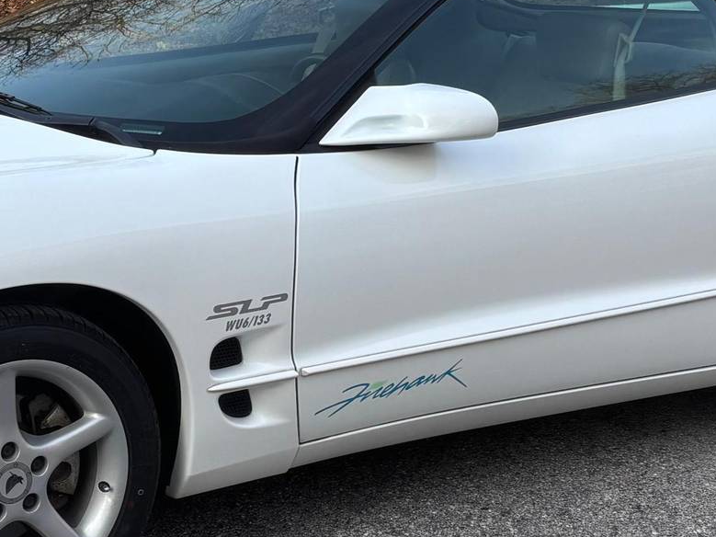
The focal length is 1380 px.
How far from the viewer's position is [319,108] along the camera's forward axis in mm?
3006

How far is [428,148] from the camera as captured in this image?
3.05 m

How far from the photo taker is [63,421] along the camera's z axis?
271 cm

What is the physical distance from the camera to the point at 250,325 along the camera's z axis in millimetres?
2838

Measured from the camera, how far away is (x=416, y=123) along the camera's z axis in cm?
292

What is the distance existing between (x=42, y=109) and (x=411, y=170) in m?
0.85

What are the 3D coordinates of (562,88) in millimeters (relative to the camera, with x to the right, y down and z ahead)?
(484, -435, 3416)

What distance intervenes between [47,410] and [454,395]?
97 cm

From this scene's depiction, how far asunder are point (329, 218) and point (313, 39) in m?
0.55

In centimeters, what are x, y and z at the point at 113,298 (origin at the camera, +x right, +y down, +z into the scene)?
(-48, 6, 270)

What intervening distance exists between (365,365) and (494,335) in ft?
1.16

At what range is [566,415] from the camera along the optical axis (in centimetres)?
407

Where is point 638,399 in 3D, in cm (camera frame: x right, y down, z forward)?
(74, 35, 388)

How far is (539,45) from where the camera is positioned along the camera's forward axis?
135 inches

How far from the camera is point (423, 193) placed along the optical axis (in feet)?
9.93

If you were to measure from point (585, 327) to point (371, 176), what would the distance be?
711 mm

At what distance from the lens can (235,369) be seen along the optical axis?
2.85 metres
